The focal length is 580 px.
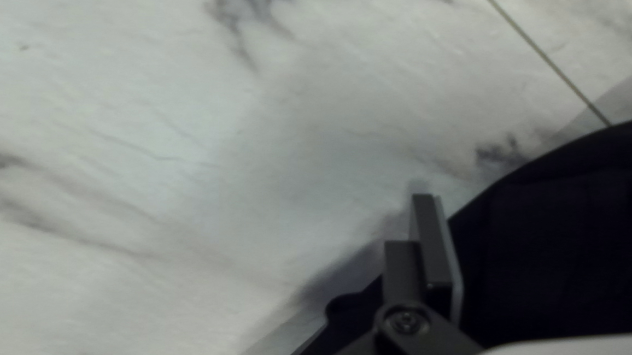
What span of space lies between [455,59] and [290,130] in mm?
50

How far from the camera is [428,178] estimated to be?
17.6cm

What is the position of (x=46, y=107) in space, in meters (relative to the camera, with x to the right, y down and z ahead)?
(-0.073, -0.019, 0.164)

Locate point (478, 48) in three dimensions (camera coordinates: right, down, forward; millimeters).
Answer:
(43, -34, 151)

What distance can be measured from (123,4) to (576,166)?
0.129 meters

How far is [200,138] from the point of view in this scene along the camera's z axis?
16.9cm

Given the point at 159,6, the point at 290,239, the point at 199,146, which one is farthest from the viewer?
the point at 290,239

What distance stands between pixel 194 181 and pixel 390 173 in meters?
0.059

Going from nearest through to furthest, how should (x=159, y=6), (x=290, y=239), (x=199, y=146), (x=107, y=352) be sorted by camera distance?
(x=159, y=6) → (x=199, y=146) → (x=290, y=239) → (x=107, y=352)

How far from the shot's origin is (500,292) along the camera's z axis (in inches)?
7.01

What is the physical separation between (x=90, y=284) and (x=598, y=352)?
0.175 metres

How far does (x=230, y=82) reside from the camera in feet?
0.520

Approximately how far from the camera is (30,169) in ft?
0.577

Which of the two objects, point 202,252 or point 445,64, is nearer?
point 445,64

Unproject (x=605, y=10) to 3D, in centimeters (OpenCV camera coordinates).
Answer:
(7.4, -4.3, 14.5)

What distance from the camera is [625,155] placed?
0.157 metres

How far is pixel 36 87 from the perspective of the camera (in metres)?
0.160

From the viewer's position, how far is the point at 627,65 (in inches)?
6.03

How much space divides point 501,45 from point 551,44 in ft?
0.044

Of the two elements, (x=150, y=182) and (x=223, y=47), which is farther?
(x=150, y=182)

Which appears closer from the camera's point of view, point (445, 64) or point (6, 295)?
point (445, 64)

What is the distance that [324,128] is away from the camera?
16.6 cm
